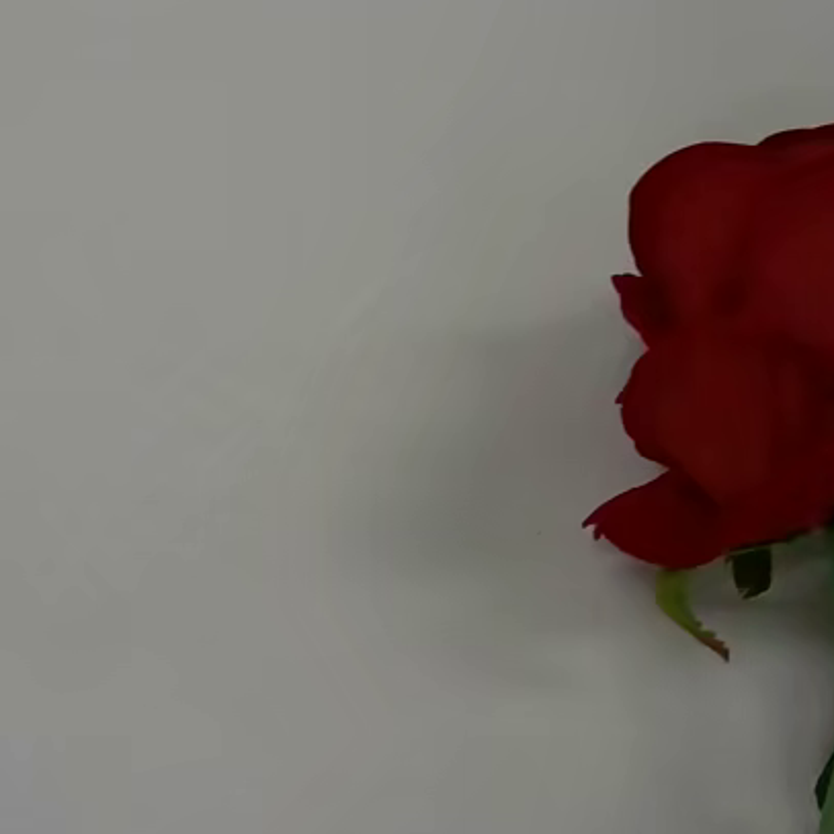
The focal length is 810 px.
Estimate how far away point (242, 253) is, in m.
0.180
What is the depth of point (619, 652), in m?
0.171
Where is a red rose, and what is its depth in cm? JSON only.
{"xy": [787, 330], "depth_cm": 10.9}
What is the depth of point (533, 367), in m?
0.176
